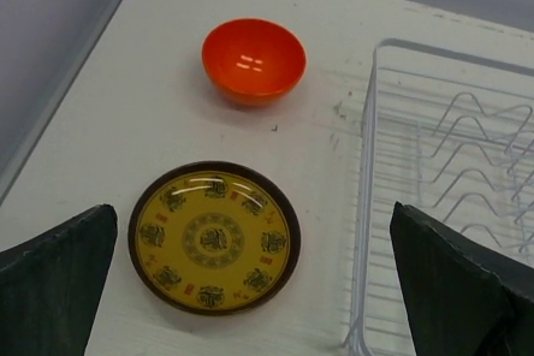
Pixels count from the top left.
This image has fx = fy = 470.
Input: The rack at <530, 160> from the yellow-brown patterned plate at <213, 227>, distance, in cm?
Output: Around 38.2 cm.
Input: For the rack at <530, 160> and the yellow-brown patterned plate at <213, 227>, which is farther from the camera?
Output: The rack.
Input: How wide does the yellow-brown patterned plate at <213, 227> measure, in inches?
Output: Around 6.0 in.
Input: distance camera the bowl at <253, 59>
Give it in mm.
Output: Around 540 mm.
